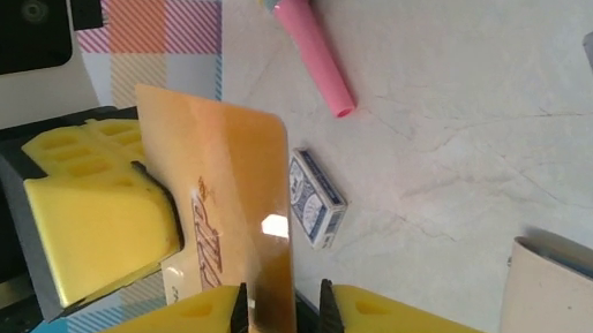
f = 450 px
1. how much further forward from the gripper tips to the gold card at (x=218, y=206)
About 12 millimetres.
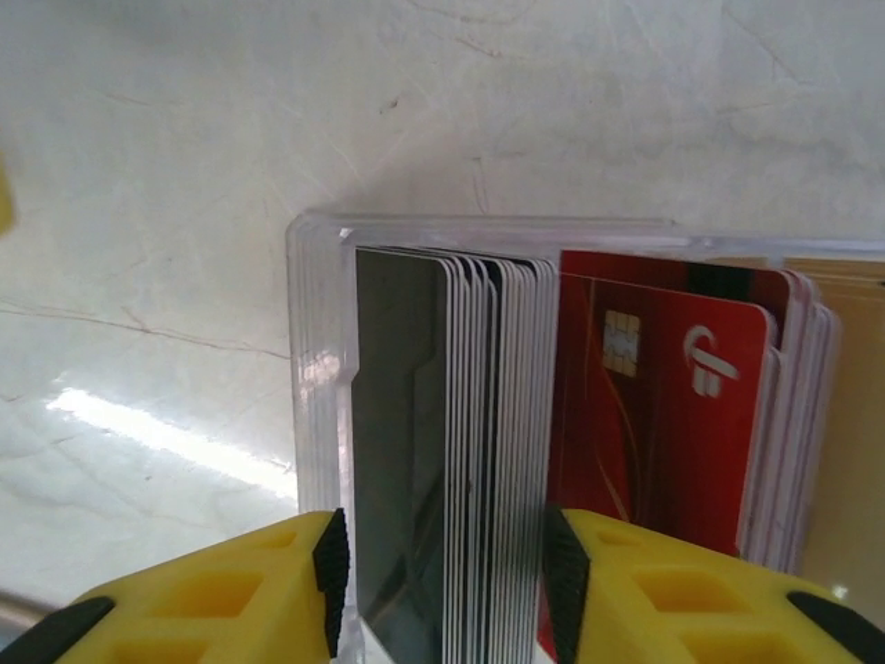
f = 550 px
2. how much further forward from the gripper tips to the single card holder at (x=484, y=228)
About 64 millimetres.
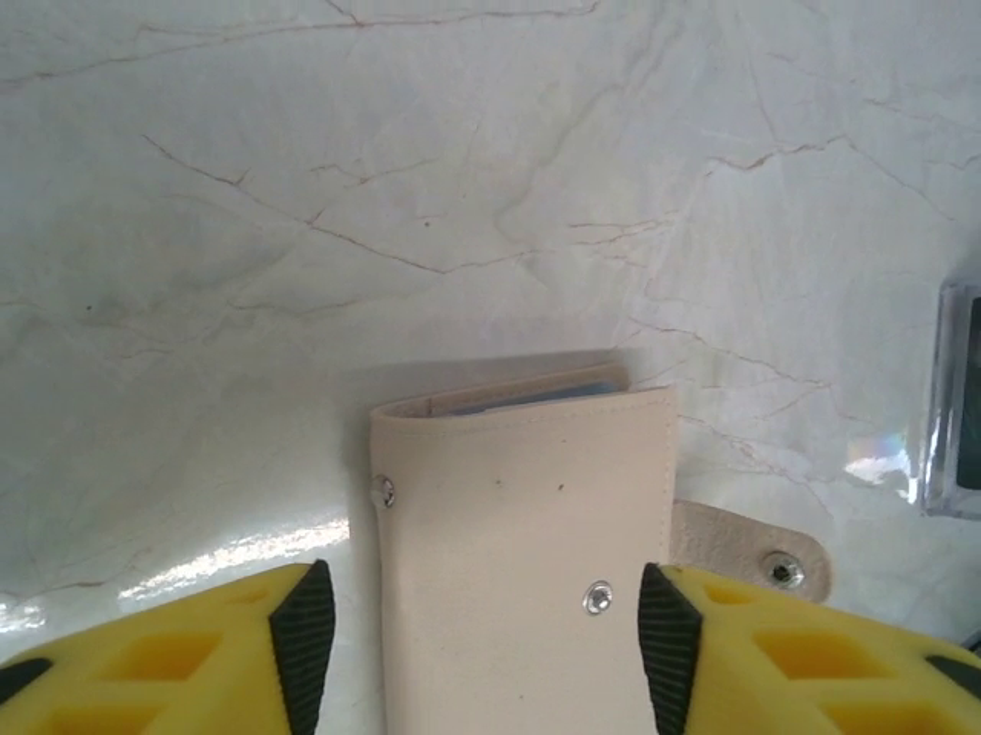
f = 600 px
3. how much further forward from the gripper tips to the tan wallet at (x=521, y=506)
About 38 millimetres.
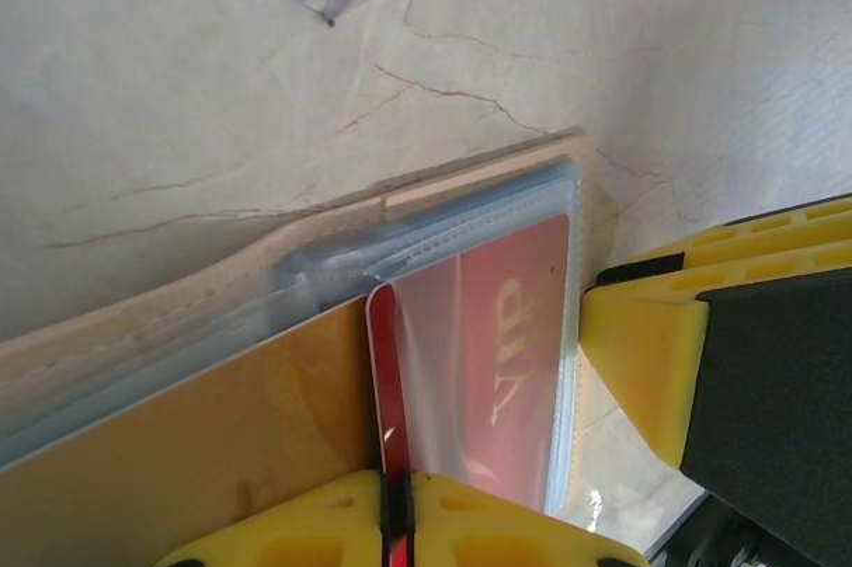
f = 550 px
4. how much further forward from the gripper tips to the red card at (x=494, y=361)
About 25 millimetres.
